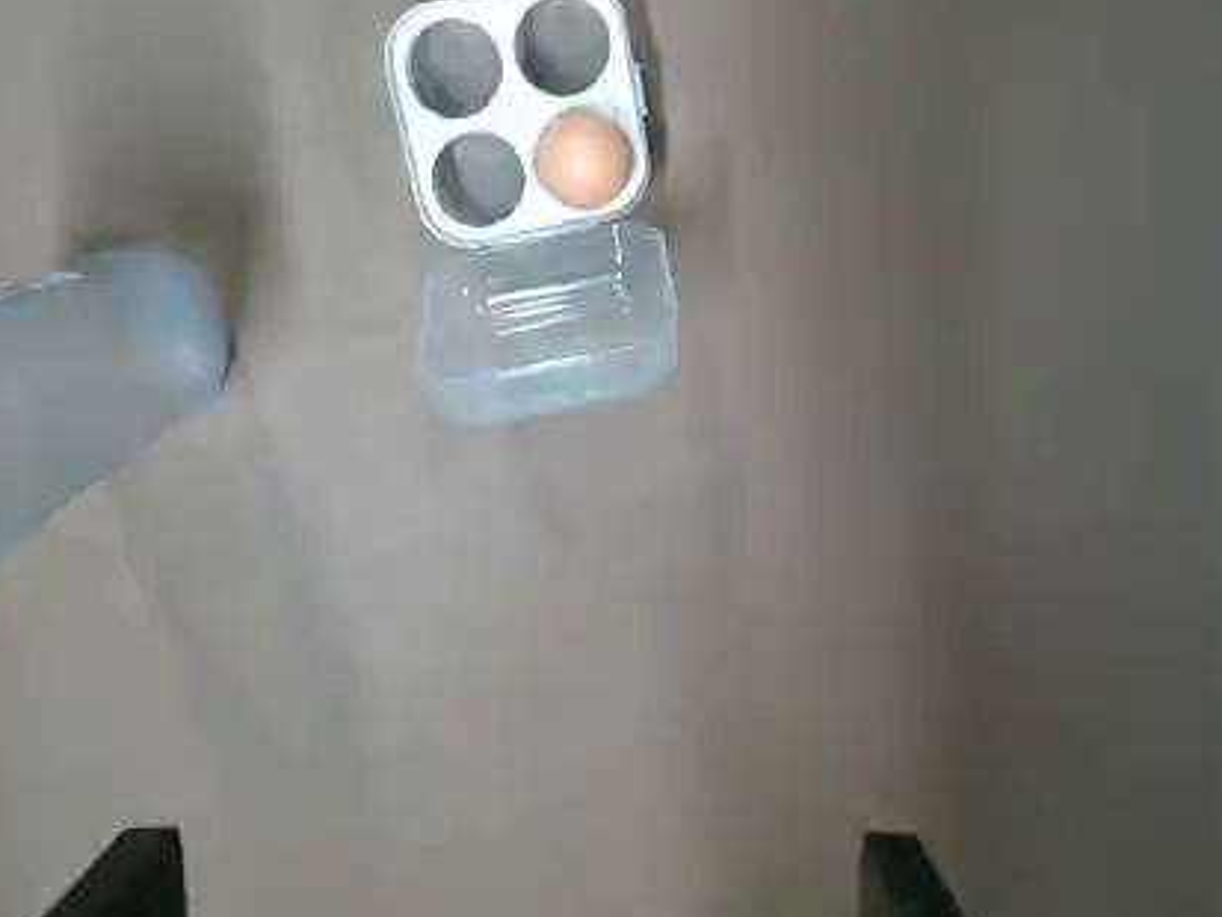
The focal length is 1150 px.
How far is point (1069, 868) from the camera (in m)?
0.623
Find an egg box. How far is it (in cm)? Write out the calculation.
Location: (498, 60)
Endpoints: (402, 135), (641, 82)
Size in pixels = sqrt((641 - 402)^2 + (135 - 82)^2) = 245 px
Real size: about 10.5 cm
Distance = focal length * real size / size in pixels = 1150 * 10.5 / 245 = 49.3 cm
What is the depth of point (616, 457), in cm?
56.3
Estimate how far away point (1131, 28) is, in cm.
49.7
